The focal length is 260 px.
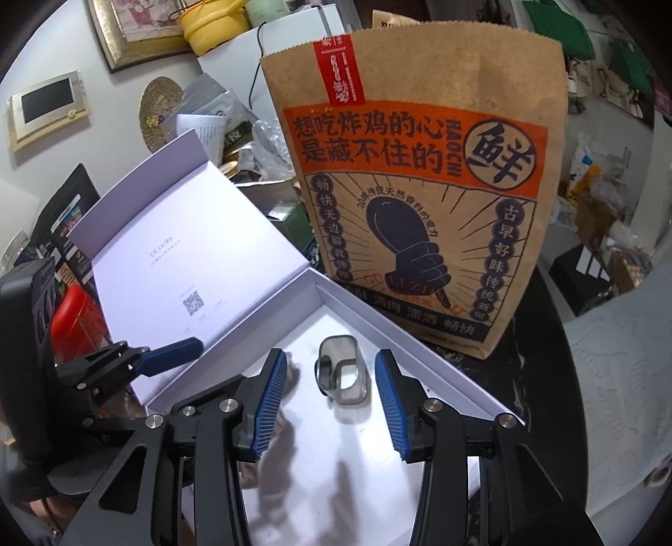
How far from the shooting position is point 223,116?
37.3cm

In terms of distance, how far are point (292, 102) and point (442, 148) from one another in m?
0.084

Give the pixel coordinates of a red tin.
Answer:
(76, 324)

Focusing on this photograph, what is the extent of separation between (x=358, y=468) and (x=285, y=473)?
0.061 meters

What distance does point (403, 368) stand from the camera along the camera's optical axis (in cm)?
20.8

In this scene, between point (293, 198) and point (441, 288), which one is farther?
point (293, 198)

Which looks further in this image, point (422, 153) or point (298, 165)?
point (298, 165)

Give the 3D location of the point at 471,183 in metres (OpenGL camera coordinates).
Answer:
(0.067, 0.049, -0.103)

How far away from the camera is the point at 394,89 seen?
0.087 meters

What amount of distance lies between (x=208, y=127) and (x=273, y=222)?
261 mm

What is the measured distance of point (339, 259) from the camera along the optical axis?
20.5 centimetres

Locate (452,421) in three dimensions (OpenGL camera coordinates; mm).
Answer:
(35, -39, -62)

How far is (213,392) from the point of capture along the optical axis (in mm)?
129

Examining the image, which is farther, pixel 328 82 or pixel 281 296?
pixel 281 296

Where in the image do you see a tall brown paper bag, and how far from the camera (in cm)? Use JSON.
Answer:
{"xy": [420, 189], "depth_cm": 12.3}

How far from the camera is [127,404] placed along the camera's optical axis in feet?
0.648

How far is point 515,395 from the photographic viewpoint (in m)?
0.163

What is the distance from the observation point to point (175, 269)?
23.4 centimetres

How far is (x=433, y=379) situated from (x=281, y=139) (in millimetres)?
363

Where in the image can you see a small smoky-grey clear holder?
(342, 376)
